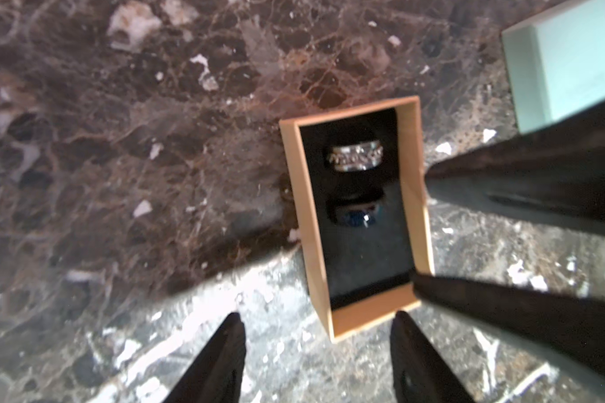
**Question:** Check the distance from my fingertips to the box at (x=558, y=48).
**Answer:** 15.5cm

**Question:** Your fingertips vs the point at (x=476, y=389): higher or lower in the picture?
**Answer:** higher

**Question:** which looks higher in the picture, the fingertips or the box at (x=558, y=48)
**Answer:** the box at (x=558, y=48)

